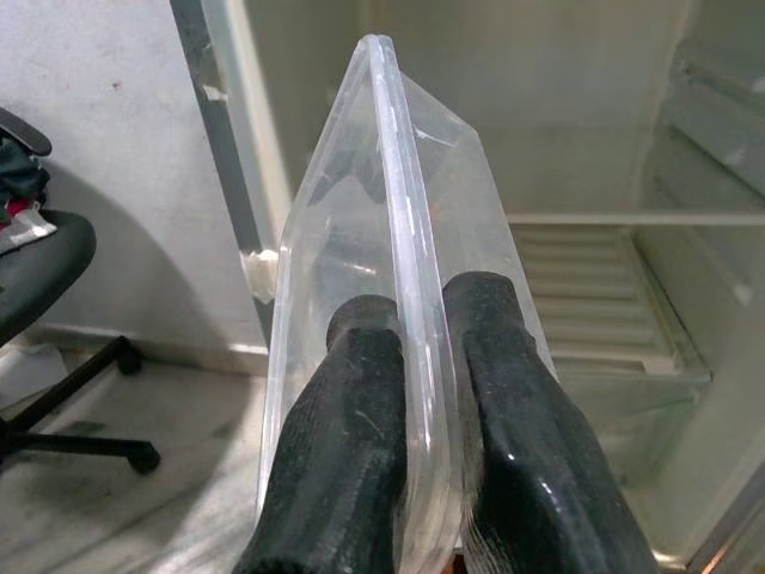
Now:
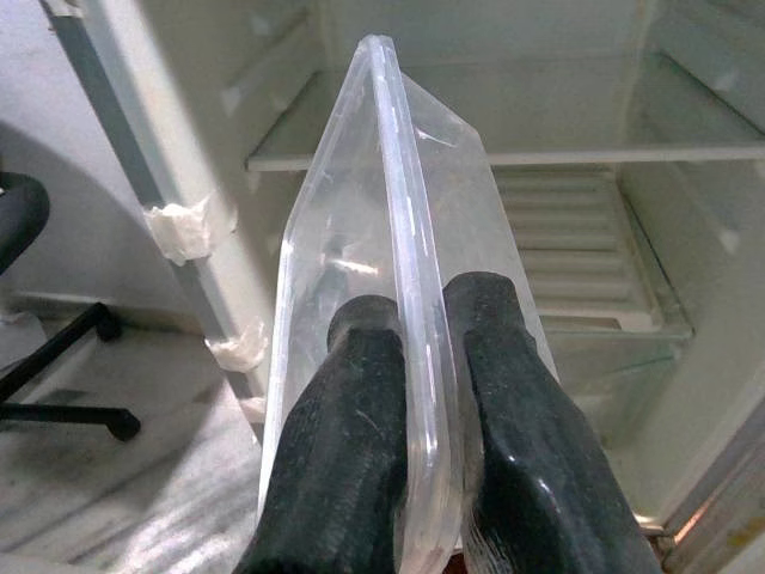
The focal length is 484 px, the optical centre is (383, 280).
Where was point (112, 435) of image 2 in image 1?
[132, 468]
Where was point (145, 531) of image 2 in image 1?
[164, 567]
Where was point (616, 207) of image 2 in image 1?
[633, 261]
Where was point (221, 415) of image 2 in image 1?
[240, 451]
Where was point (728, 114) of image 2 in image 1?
[737, 185]
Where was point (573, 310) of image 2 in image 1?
[601, 353]
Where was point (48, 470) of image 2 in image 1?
[66, 502]
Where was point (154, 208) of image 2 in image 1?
[253, 253]
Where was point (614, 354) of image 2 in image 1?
[638, 396]
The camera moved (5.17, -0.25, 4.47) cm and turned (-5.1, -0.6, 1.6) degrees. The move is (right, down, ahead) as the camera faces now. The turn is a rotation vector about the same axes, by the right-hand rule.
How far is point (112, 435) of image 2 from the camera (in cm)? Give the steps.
Same point in image 1: (132, 468)
Lens distortion: small
Corrected for the turn = (132, 468) rotated by (5.1, 0.6, -1.6) degrees = (150, 426)
Disparity in x = 150 − 112 = 38 px
Pixels from centre = 150 − 383 = -233 px
Depth = (focal length × move right − pixels from centre × move ahead) / disparity = (484 × 5.17 − (-233) × 4.47) / 38 = (2502.28 − (-1041.51)) / 38 = 3543.79 / 38 = 93.3 cm
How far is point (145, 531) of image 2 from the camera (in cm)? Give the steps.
Same point in image 1: (164, 567)
Lens distortion: small
Corrected for the turn = (164, 567) rotated by (5.1, 0.6, -1.6) degrees = (187, 516)
Disparity in x = 187 − 145 = 42 px
Pixels from centre = 187 − 383 = -196 px
Depth = (focal length × move right − pixels from centre × move ahead) / disparity = (484 × 5.17 − (-196) × 4.47) / 42 = (2502.28 − (-876.12)) / 42 = 3378.4 / 42 = 80.4 cm
